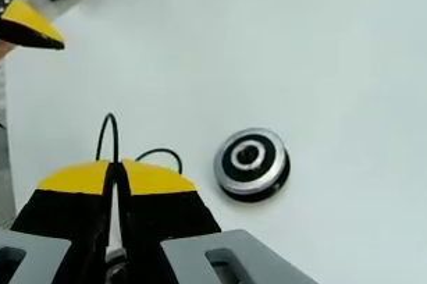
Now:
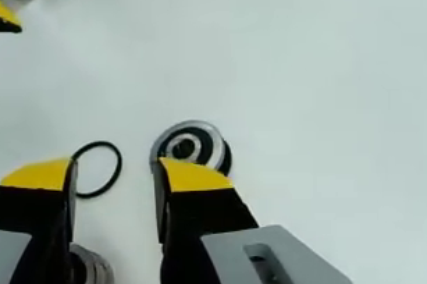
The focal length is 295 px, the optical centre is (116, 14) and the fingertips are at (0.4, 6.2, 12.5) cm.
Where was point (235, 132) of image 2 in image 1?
[292, 141]
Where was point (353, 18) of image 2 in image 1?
[396, 32]
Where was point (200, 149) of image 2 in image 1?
[264, 156]
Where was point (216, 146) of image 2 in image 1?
[278, 154]
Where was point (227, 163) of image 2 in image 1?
[286, 172]
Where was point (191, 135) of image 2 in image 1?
[255, 142]
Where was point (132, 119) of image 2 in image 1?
[190, 126]
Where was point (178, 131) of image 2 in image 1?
[243, 137]
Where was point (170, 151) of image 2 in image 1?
[234, 157]
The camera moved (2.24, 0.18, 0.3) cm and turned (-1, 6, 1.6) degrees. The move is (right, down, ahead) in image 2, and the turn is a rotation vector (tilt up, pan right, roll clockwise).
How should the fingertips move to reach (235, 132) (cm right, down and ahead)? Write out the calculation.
Same point in image 1: (292, 141)
Lens distortion: too large to triangulate
Depth by eye ≈ 15.4 cm
Right of the camera ≈ 7.0 cm
Down from the camera ≈ 7.0 cm
Offset = (right, down, depth) - fingertips = (7.0, 7.0, 15.4) - (0.4, 6.2, 12.5) = (6.6, 0.8, 2.9) cm
Between the fingers? no
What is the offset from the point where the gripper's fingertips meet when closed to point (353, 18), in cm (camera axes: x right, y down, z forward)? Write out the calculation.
Same point in image 1: (396, 32)
Lens distortion: too large to triangulate
Depth by eye ≈ 16.8 cm
Right of the camera ≈ 17.8 cm
Down from the camera ≈ 0.3 cm
Offset = (right, down, depth) - fingertips = (17.8, 0.3, 16.8) - (0.4, 6.2, 12.5) = (17.4, -5.9, 4.3) cm
Between the fingers? no
